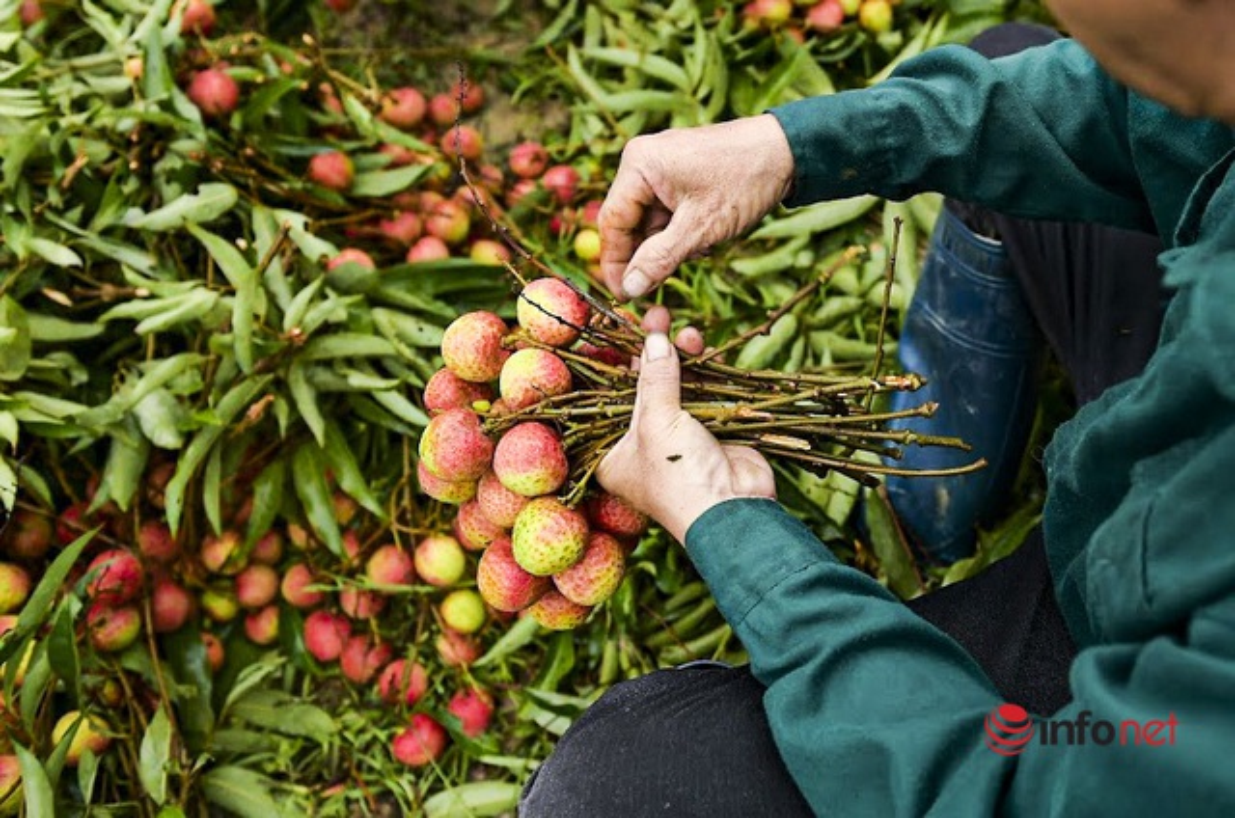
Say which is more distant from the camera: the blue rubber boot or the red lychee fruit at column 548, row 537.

The blue rubber boot.

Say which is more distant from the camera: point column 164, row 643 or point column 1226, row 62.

Point column 164, row 643.

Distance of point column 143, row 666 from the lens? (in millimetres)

Approximately 1097mm.

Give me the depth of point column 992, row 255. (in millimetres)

Approximately 1014mm.

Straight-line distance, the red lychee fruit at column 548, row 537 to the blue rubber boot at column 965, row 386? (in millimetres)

Approximately 363mm.

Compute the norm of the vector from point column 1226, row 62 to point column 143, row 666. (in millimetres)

Approximately 786mm.

